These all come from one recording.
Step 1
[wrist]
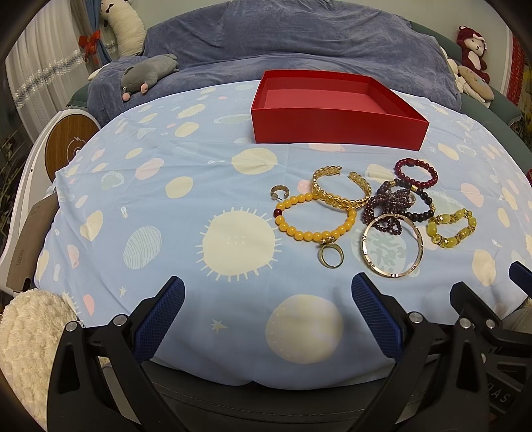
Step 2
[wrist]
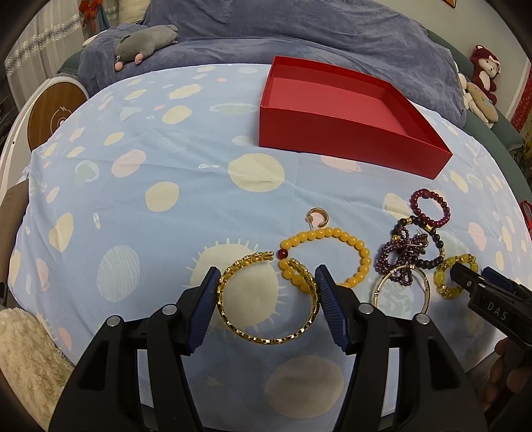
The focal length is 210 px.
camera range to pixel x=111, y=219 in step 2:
6 inches
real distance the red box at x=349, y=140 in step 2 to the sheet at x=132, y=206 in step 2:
9 inches
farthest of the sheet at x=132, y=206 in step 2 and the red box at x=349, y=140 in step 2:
The red box
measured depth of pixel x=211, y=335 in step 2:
4 inches
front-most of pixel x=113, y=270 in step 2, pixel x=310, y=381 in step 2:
Pixel x=310, y=381 in step 2
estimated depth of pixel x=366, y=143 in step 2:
7 inches
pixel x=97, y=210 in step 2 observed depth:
6 inches
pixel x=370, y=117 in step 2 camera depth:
11 inches
